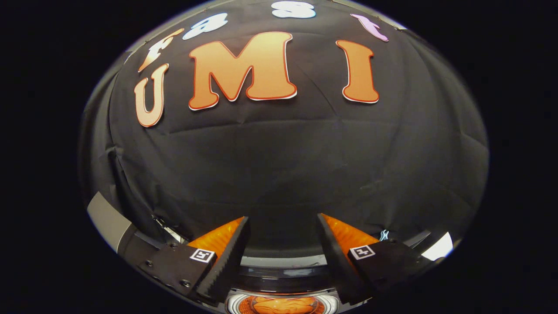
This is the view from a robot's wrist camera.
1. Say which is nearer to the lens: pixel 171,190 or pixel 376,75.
It looks like pixel 376,75 is nearer.
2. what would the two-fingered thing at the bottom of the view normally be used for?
it's a gripper, used for grasping and picking up objects.
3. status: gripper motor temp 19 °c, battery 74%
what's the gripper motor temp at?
19 °c
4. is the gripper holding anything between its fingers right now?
no, it's empty
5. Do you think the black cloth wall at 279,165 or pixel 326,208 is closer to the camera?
Going with the black cloth wall at 279,165.
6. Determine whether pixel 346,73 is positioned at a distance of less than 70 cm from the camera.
yes
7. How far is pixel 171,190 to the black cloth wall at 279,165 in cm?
approx 62.8 cm
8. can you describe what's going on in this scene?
a wide fisheye view shows a gripper with two orange and black fingers in front of a wrinkled black cloth. cutout letters sit on the cloth, with big orange ones spelling umi and a row above that seems to read fast. the corners of the image are dark because of the round lens.
